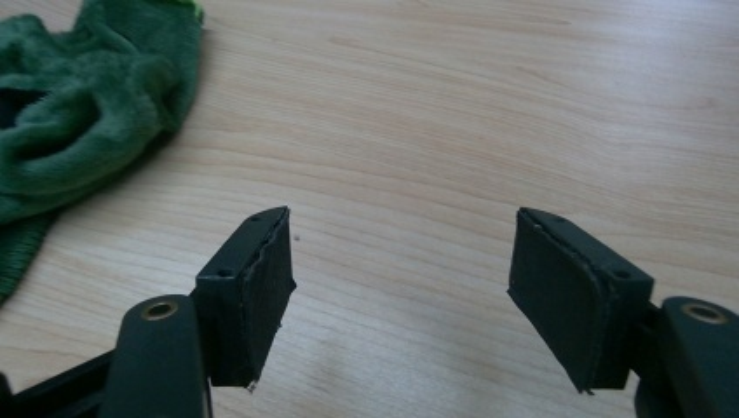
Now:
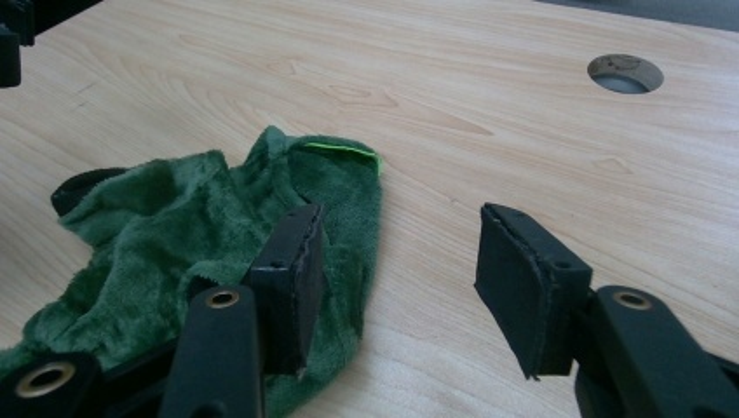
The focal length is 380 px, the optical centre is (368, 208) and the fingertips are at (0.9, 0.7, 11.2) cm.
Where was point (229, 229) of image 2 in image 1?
[45, 71]
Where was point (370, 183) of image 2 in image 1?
[186, 18]
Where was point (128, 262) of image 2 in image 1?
out of view
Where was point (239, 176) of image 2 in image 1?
[62, 38]
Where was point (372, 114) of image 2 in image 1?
out of view
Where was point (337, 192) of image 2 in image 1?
[149, 23]
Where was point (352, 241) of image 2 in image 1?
[166, 56]
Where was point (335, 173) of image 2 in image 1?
[149, 10]
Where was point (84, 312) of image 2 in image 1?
out of view
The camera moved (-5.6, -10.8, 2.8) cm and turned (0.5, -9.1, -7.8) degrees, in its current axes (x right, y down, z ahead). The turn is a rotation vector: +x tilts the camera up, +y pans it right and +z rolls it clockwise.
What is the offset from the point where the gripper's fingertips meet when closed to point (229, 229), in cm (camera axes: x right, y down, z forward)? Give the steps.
Same point in image 1: (45, 71)
Lens distortion: small
Without the rotation = (45, 71) rotated by (-0.5, 9.1, 7.8) degrees = (156, 55)
Shift in y = 55 − 229 = -174 px
Pixels from centre = 55 − 208 = -153 px
Depth = (focal length × move down − pixels from centre × move ahead) / shift = (380 × (-10.8) − (-153) × 2.8) / (-174) = (-4104 − (-428.4)) / (-174) = -3675.6 / (-174) = 21.1 cm
Right of the camera = (x − centre x) × depth / focal length = (229 − 368) × 21.1 / 380 = -7.7 cm
Down from the camera = (y − centre y) × depth / focal length = (229 − 208) × 21.1 / 380 = 1.2 cm
From the fingertips = (right, down, depth) − fingertips = (-7.7, 1.2, 21.1) − (0.9, 0.7, 11.2) = (-8.6, 0.5, 9.9) cm
Would closing now pinch that exact spot? no
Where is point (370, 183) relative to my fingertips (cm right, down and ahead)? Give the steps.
Same point in image 1: (186, 18)
Lens distortion: small
Without the rotation = (186, 18) rotated by (-0.5, 9.1, 7.8) degrees = (281, 15)
Shift in y = 15 − 183 = -168 px
Pixels from centre = 15 − 208 = -193 px
Depth = (focal length × move down − pixels from centre × move ahead) / shift = (380 × (-10.8) − (-193) × 2.8) / (-168) = (-4104 − (-540.4)) / (-168) = -3563.6 / (-168) = 21.2 cm
Right of the camera = (x − centre x) × depth / focal length = (370 − 368) × 21.2 / 380 = 0.1 cm
Down from the camera = (y − centre y) × depth / focal length = (183 − 208) × 21.2 / 380 = -1.4 cm
From the fingertips = (right, down, depth) − fingertips = (0.1, -1.4, 21.2) − (0.9, 0.7, 11.2) = (-0.8, -2.1, 10.0) cm
Would closing now pinch that exact spot? no
